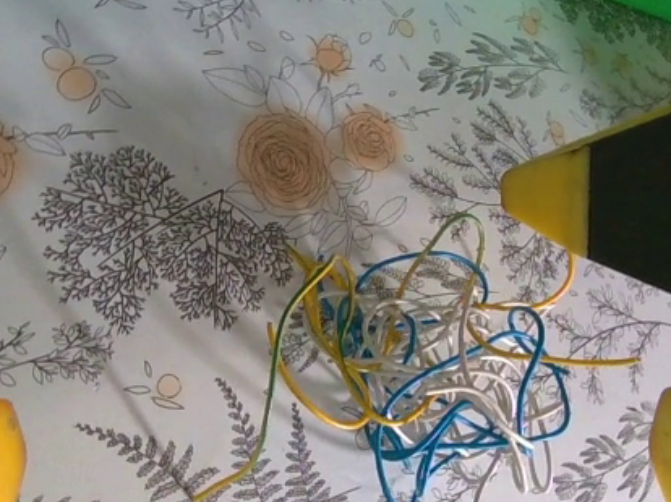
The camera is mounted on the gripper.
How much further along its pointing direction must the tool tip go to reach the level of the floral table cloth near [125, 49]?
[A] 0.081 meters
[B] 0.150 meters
B
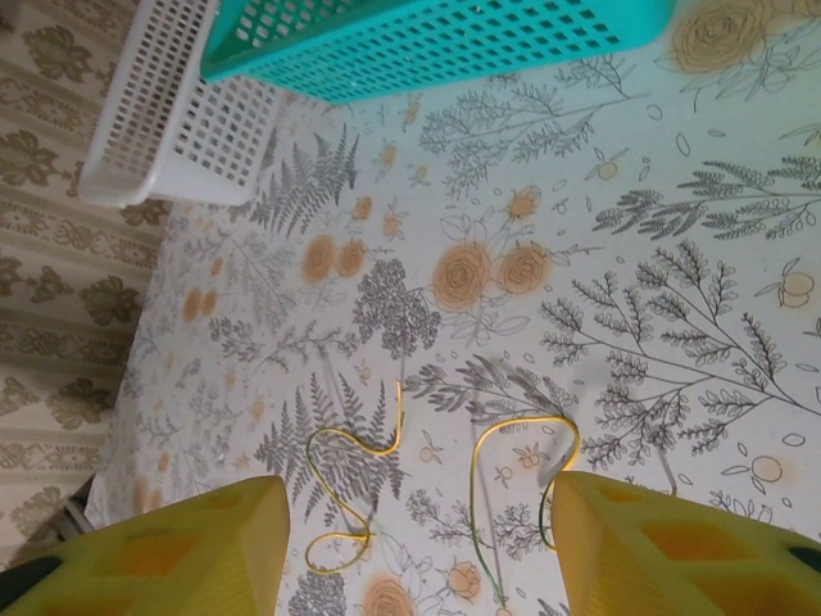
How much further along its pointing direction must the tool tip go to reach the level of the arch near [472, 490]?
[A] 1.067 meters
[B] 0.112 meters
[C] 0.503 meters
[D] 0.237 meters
B
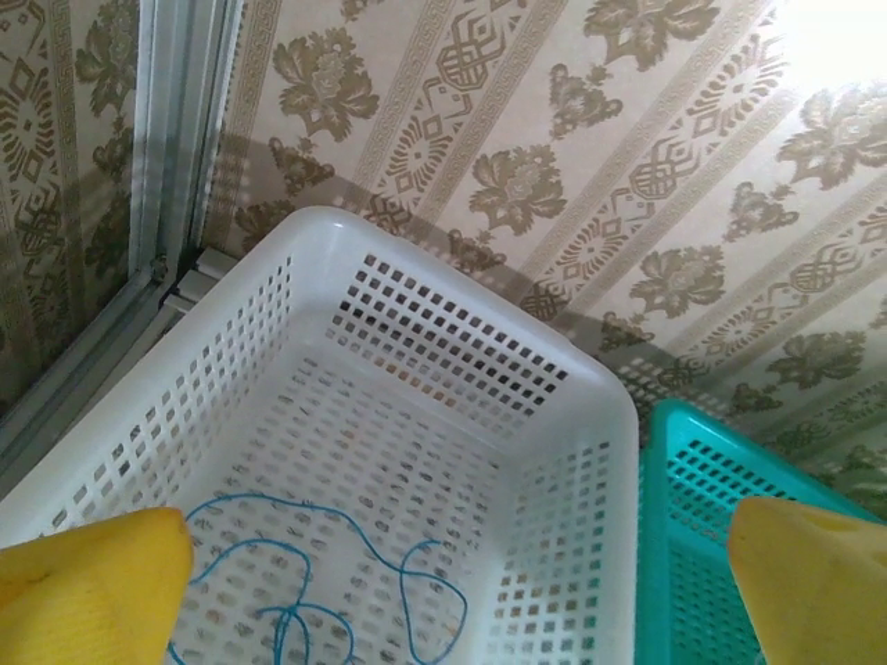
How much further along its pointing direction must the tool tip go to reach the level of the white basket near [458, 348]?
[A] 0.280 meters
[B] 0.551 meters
A
